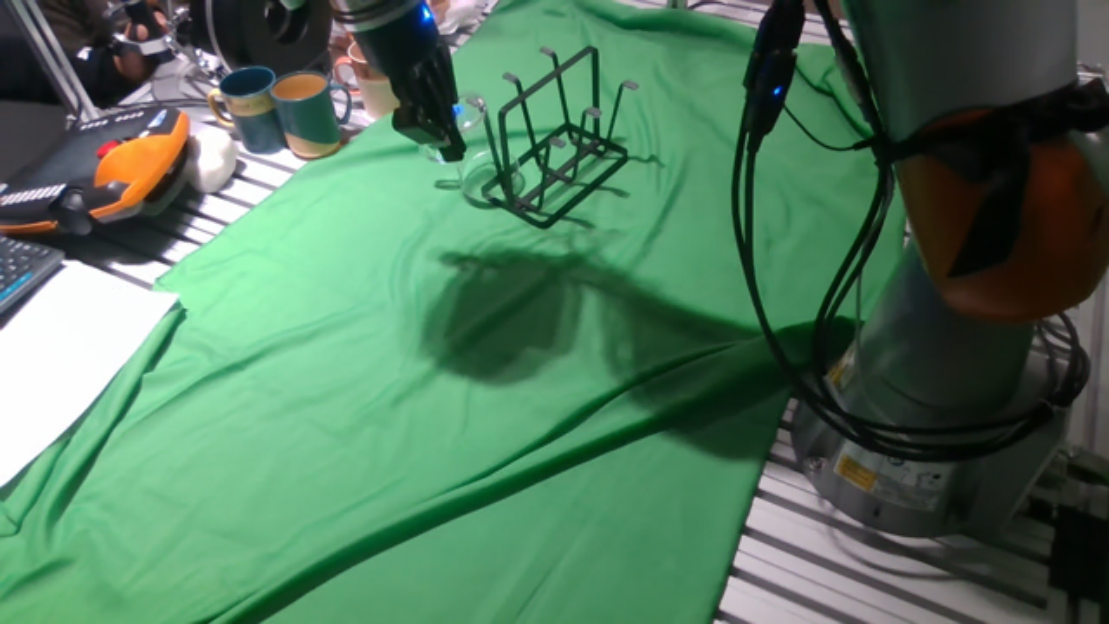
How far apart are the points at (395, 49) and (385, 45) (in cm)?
0.9
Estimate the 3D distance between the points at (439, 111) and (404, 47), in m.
0.080
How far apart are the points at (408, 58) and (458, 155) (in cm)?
12.9
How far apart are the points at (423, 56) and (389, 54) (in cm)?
3.1
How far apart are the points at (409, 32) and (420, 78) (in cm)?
5.4
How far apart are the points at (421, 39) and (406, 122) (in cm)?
7.6
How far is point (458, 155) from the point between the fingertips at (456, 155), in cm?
2.0
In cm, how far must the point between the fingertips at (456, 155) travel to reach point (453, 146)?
2.8
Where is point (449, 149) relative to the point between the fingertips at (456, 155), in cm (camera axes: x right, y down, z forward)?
-0.4, 0.0, -2.9
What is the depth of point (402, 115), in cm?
74.4
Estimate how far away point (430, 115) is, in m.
0.786
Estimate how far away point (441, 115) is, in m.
0.784
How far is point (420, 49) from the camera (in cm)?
72.5
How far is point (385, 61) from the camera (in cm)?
72.6
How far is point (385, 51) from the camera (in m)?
0.718
